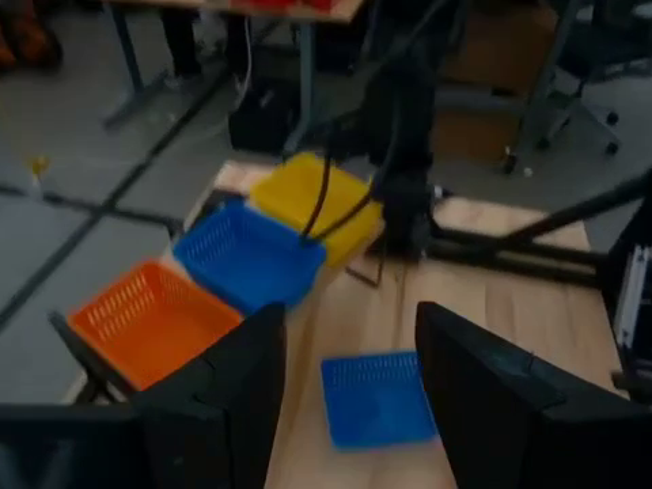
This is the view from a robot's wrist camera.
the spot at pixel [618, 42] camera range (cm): 243.2
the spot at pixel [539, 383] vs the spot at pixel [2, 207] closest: spot at pixel [539, 383]
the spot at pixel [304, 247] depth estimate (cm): 53.0
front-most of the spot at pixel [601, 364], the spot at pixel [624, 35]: spot at pixel [601, 364]
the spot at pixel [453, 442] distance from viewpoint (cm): 8.6
